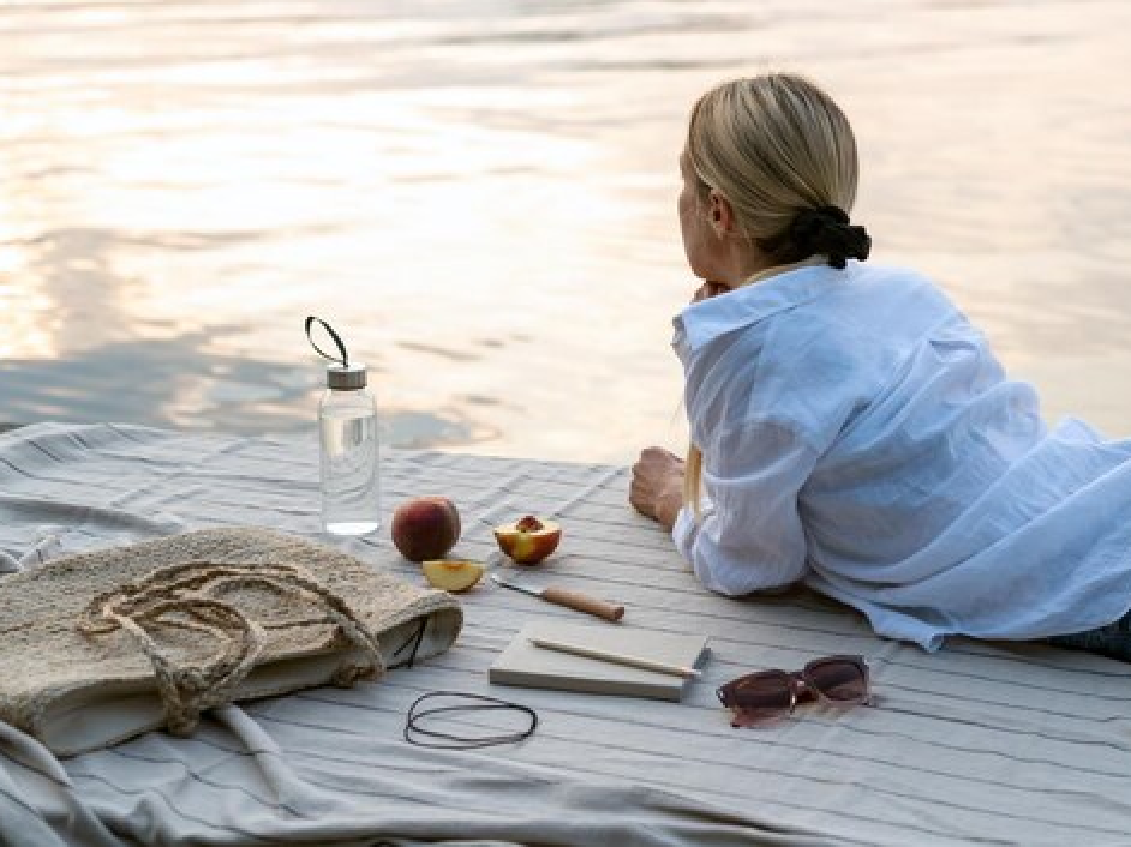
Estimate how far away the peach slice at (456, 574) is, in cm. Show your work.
Opposite edges: (420, 570), (484, 572)
Physical span across the line of sight ≈ 10.3 cm
Apparent span = √((484 - 420)² + (572 - 570)²) = 64 px
Focal length ≈ 2150 px
Distance = focal length · physical span / apparent span = 2150 · 10.3 / 64 = 346.0 cm
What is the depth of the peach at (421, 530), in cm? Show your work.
Opposite edges: (389, 530), (461, 530)
Physical span across the line of sight ≈ 12.1 cm
Apparent span = 461 - 389 = 72 px
Distance = focal length · physical span / apparent span = 2150 · 12.1 / 72 = 361.3 cm
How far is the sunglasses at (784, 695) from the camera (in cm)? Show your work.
Opposite edges: (722, 706), (870, 674)
Physical span across the line of sight ≈ 21.3 cm
Apparent span = √((870 - 722)² + (706 - 674)²) = 151 px
Distance = focal length · physical span / apparent span = 2150 · 21.3 / 151 = 303.3 cm
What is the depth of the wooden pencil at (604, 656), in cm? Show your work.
Opposite edges: (529, 641), (699, 675)
Physical span across the line of sight ≈ 25.2 cm
Apparent span = √((699 - 529)² + (675 - 641)²) = 173 px
Distance = focal length · physical span / apparent span = 2150 · 25.2 / 173 = 313.2 cm
